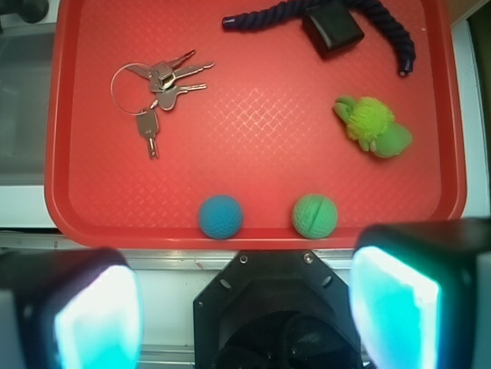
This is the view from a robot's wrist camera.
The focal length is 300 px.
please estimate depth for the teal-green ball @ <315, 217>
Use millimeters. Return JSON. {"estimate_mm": 256}
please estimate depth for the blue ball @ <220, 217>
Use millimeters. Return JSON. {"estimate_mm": 262}
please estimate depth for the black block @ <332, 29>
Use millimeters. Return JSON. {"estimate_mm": 285}
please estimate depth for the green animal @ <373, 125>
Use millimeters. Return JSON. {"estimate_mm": 270}
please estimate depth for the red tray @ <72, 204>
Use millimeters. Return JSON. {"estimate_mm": 292}
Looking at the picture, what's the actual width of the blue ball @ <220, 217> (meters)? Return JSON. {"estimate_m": 0.039}
